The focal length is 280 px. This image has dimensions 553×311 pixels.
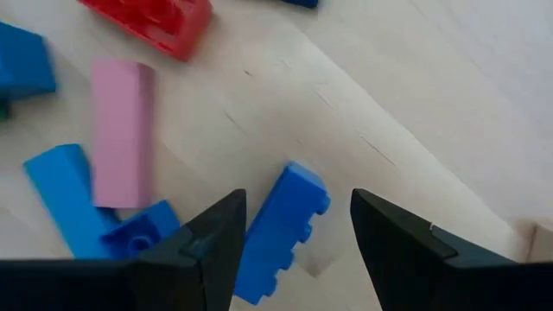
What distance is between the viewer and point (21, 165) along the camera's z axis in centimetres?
16.2

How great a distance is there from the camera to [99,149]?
0.143 meters

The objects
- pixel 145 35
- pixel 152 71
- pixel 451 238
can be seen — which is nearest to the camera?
pixel 451 238

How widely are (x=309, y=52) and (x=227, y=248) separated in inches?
4.28

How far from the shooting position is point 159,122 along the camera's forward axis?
154 millimetres

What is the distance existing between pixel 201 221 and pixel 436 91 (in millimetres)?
134

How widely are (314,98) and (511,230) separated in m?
0.128

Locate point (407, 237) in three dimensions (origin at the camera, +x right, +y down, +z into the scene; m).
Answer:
(0.034, 0.021, 0.071)

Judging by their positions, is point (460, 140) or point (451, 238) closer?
point (451, 238)

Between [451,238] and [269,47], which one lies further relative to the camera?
[269,47]

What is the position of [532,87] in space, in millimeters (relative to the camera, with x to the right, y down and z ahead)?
(131, -34, 141)

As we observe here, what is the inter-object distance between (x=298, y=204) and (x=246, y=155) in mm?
41

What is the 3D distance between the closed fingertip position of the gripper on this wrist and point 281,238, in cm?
3.3

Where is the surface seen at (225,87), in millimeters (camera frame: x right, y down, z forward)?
(-27, -36, 150)

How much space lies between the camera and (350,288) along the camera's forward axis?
160mm

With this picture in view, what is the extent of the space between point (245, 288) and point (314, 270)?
0.045 meters

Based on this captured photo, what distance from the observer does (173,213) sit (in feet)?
0.507

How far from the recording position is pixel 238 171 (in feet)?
0.508

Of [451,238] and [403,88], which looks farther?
[403,88]

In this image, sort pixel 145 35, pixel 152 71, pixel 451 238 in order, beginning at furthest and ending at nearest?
pixel 152 71 → pixel 145 35 → pixel 451 238

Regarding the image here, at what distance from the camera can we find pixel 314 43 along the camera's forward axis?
0.473 feet

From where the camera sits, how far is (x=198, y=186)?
15.7 centimetres

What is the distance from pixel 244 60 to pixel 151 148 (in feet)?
0.228

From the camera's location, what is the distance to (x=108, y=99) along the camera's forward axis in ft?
0.459

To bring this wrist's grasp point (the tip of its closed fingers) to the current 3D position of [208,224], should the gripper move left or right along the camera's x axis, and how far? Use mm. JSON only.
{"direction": "left", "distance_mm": 28}

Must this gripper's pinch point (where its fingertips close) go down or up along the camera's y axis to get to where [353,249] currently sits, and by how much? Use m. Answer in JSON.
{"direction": "down", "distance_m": 0.034}

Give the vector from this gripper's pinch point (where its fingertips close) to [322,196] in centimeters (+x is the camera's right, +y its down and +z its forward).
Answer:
(1.2, 0.1, 2.2)
